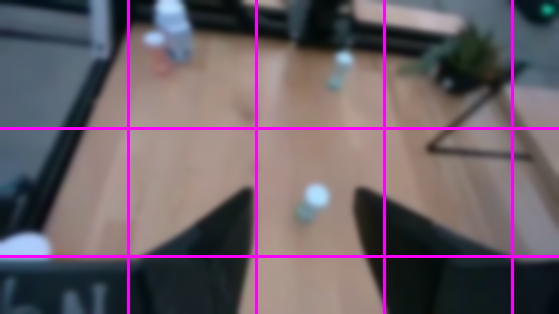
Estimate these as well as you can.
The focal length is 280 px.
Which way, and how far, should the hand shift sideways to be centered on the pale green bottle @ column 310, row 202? right 0.9 inches
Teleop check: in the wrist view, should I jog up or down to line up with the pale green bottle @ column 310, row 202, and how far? down 4.1 inches
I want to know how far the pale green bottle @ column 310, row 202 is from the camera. 12.2 inches
